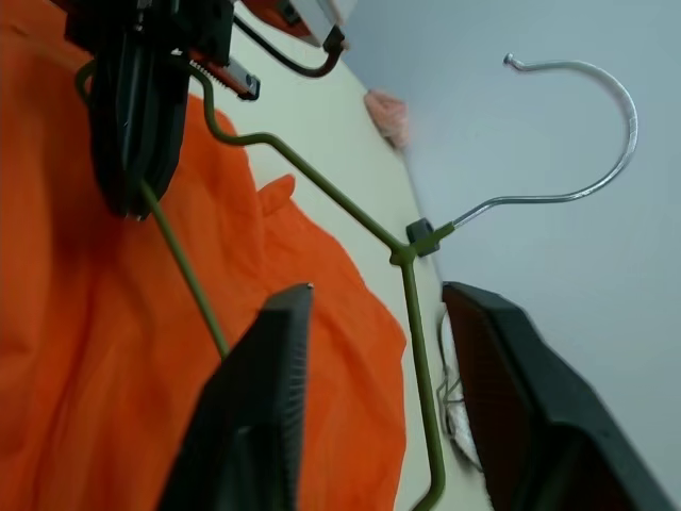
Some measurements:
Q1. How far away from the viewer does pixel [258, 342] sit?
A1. 0.073 m

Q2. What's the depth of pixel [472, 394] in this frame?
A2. 0.080 m

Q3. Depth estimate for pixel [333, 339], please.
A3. 0.349 m

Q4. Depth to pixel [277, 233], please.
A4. 0.357 m

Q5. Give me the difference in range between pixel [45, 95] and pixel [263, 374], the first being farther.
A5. 0.130 m

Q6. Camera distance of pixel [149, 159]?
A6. 0.167 m

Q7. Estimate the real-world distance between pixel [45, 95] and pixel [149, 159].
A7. 0.080 m

